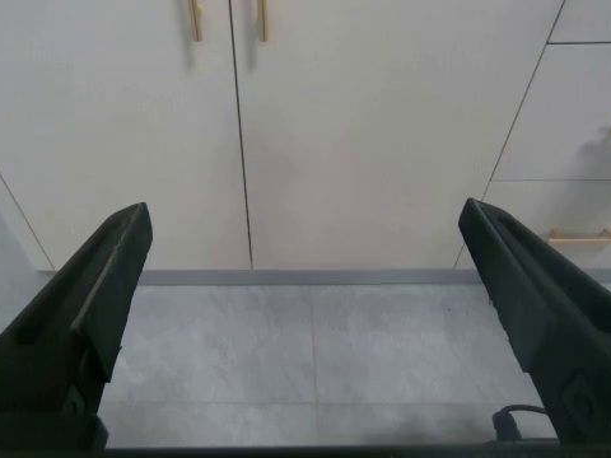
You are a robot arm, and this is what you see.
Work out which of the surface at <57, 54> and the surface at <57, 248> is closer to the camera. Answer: the surface at <57, 54>
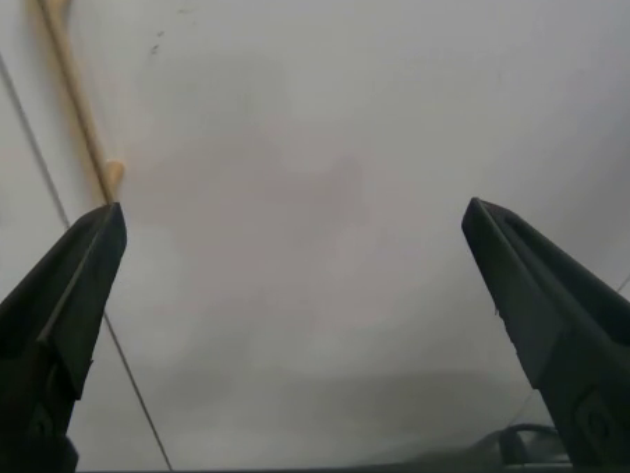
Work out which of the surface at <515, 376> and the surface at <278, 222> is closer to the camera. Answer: the surface at <278, 222>
